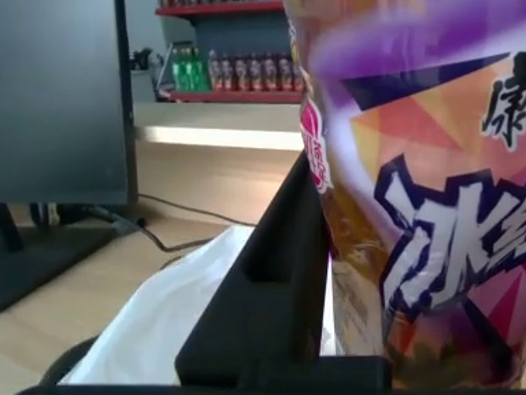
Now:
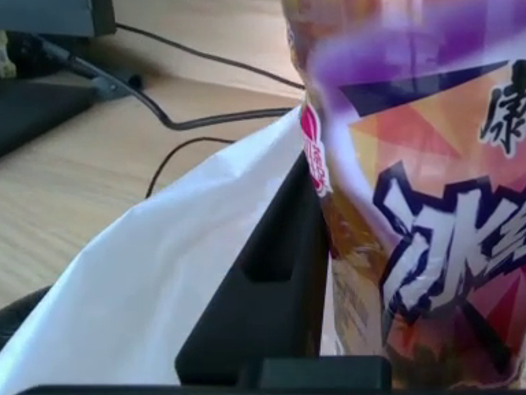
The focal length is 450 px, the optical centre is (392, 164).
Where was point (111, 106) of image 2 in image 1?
[124, 239]
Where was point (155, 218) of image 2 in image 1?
[154, 280]
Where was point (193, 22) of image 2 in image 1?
[181, 181]
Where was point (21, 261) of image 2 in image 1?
[71, 332]
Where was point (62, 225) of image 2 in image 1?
[94, 312]
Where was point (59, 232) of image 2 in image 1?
[92, 316]
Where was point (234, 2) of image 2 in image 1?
[207, 169]
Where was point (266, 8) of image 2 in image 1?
[226, 172]
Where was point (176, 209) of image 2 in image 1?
[161, 276]
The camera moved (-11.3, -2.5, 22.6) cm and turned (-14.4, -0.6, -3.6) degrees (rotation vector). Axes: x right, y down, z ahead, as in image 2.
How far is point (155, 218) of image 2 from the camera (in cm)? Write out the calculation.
In image 1: (154, 280)
Lens distortion: small
Without the rotation = (154, 280) rotated by (14.4, 0.6, 3.6) degrees = (163, 150)
Parallax in y = 150 − 218 = -68 px
Pixels from centre = 150 − 164 = -14 px
Depth = (focal length × move down − pixels from centre × move ahead) / parallax = (450 × (-2.5) − (-14) × 22.6) / (-68) = (-1125 − (-316.4)) / (-68) = -808.6 / (-68) = 11.9 cm
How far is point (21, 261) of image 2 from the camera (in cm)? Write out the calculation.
In image 1: (71, 332)
Lens distortion: small
Without the rotation = (71, 332) rotated by (14.4, 0.6, 3.6) degrees = (89, 193)
Parallax in x = 89 − 21 = 68 px
Pixels from centre = 89 − 392 = -303 px
Depth = (focal length × move right − pixels from centre × move ahead) / parallax = (450 × (-11.3) − (-303) × 22.6) / 68 = (-5085 − (-6847.8)) / 68 = 1762.8 / 68 = 25.9 cm
